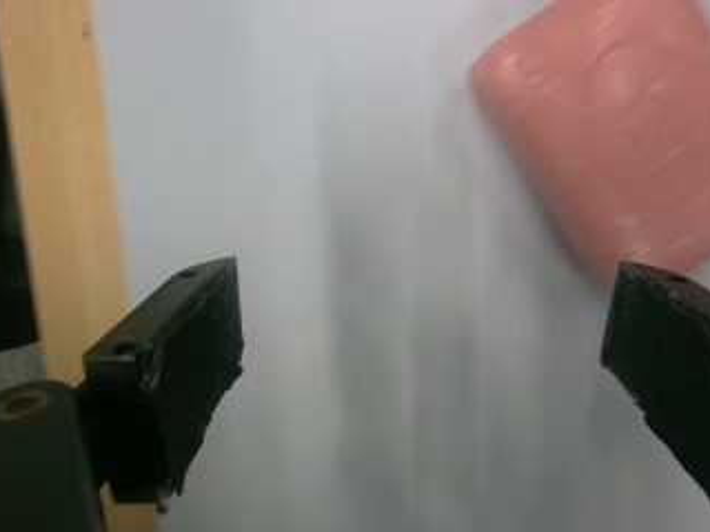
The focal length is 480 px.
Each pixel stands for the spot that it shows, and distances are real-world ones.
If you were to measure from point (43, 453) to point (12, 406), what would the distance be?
1.3 centimetres

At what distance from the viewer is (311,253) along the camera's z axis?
15.4cm

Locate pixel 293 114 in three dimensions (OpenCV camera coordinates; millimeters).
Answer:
(-19, -47, 148)

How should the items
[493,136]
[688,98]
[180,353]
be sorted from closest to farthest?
[180,353] < [688,98] < [493,136]

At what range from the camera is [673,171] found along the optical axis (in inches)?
4.45

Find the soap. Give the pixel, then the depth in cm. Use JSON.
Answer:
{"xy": [629, 145], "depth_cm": 11.3}

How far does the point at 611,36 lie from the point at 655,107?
20 millimetres

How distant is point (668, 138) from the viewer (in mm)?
112

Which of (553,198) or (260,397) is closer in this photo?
(553,198)

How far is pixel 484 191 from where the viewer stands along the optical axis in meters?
0.147

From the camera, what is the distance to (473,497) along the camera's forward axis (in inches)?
6.36

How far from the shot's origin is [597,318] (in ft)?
0.490

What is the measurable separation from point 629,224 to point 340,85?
9.0 cm

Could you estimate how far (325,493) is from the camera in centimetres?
16.6

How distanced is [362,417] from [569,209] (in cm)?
9.2

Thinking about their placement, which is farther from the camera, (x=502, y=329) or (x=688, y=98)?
(x=502, y=329)

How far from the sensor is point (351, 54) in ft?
0.474

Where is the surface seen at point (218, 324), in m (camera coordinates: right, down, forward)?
(-0.025, 0.011, 0.092)
